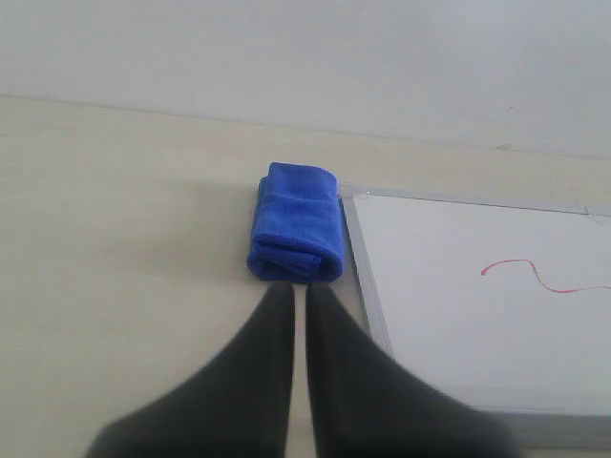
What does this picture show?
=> A folded blue cloth lies on a pale tabletop beside a white board with a grey frame and a thin red line on it, with dark gripper fingers at the bottom edge.
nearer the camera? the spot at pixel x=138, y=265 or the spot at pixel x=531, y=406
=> The spot at pixel x=531, y=406.
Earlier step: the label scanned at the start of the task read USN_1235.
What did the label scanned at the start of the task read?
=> USN_1235
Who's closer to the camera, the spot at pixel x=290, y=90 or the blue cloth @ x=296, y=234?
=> The blue cloth @ x=296, y=234.
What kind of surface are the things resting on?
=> A pale, light-brown tabletop
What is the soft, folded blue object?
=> A cloth
